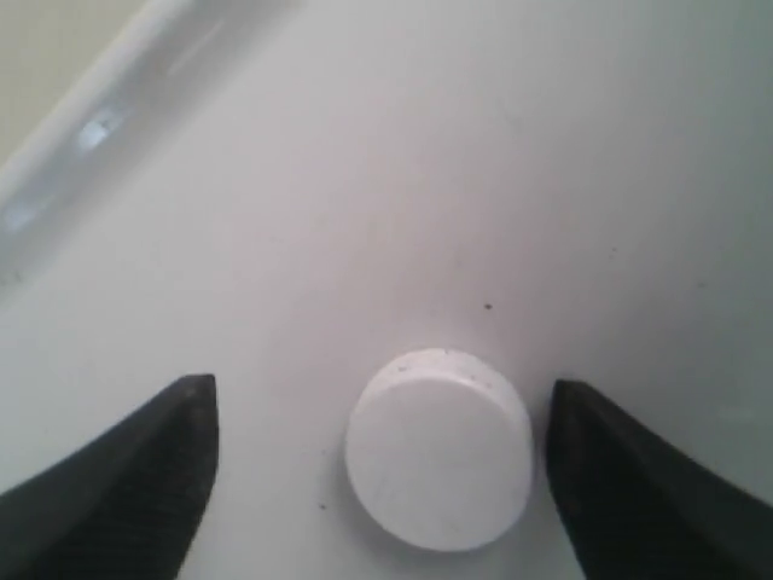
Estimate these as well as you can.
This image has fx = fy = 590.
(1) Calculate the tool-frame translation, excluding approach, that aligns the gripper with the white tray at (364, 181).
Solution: Left 0.006 m and up 0.042 m
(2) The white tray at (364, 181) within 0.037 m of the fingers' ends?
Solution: No
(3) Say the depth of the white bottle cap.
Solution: 0.127 m
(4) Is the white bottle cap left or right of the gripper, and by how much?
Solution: Right 0.010 m
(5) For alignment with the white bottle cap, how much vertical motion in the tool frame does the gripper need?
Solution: Down 0.010 m
